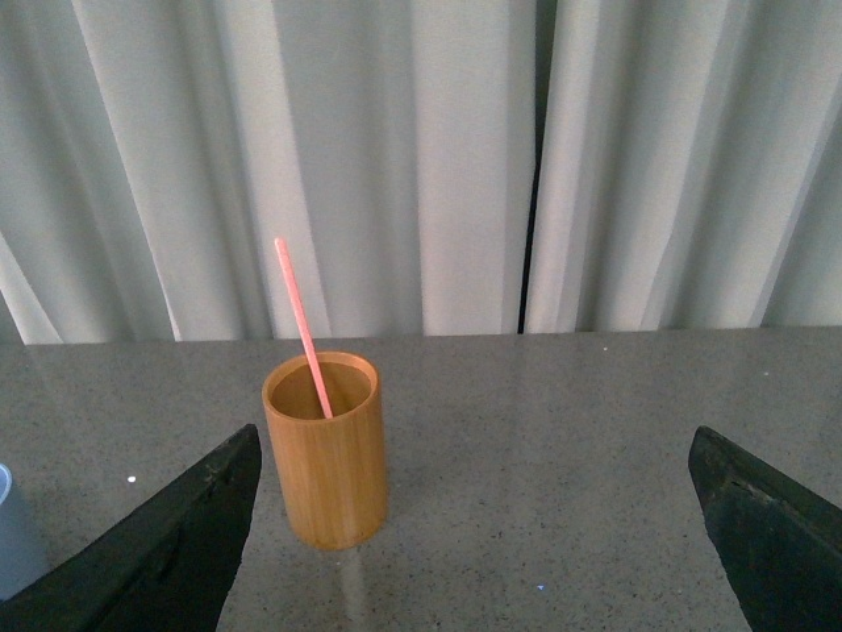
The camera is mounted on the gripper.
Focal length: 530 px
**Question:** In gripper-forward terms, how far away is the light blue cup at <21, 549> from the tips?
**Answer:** Roughly 14 centimeters.

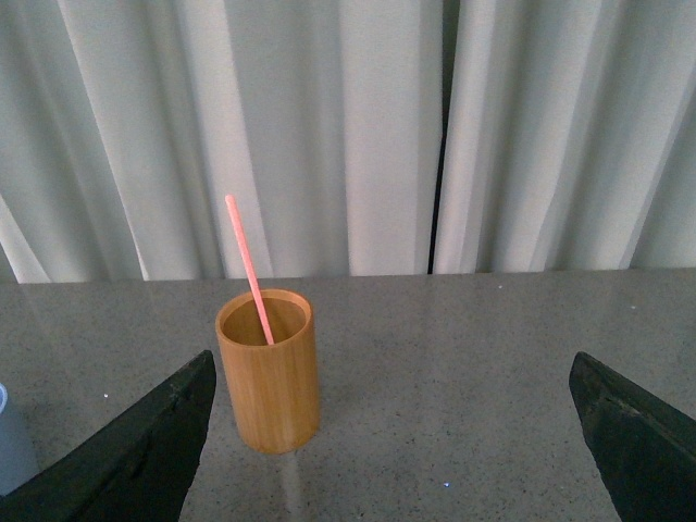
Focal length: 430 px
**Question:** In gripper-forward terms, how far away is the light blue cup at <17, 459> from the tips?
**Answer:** Roughly 14 centimeters.

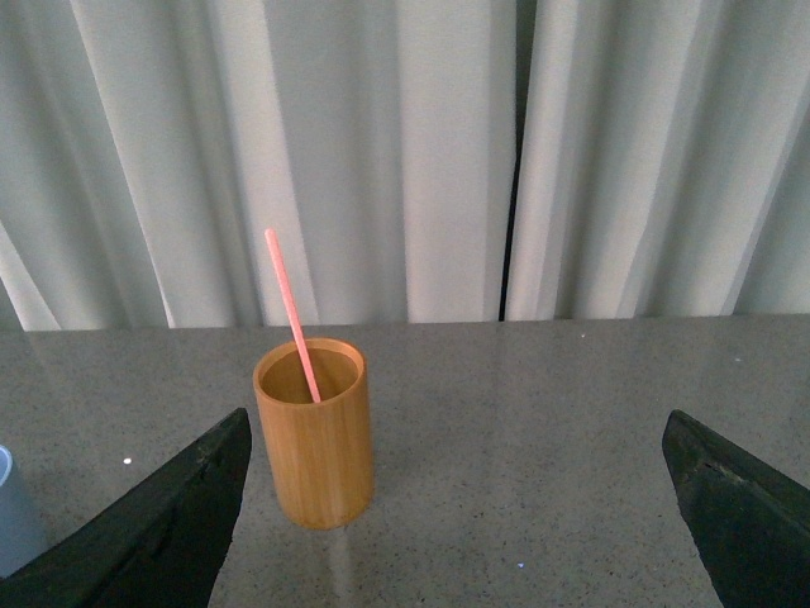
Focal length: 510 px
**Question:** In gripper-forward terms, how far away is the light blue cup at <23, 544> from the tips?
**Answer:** Roughly 14 centimeters.

